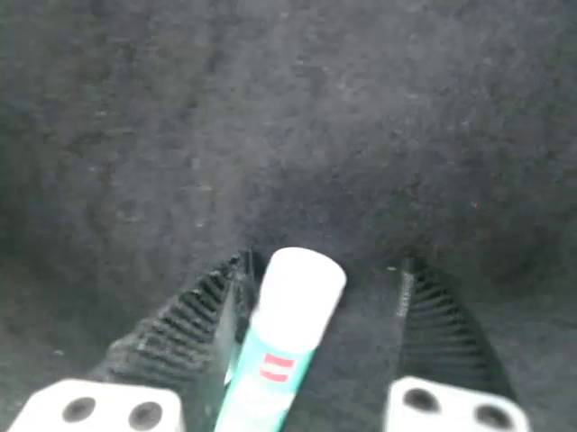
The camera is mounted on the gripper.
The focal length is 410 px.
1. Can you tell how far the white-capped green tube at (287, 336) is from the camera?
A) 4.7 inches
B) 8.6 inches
A)
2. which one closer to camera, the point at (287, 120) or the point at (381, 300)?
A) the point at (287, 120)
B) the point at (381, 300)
A)
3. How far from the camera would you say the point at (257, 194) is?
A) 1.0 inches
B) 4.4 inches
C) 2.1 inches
B)
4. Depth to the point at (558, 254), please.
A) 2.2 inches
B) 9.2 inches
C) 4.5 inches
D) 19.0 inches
C)
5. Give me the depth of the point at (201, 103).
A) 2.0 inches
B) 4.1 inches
B)
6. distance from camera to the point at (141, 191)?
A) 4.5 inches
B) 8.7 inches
A)
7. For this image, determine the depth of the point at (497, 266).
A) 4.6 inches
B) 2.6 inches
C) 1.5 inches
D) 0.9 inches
A)
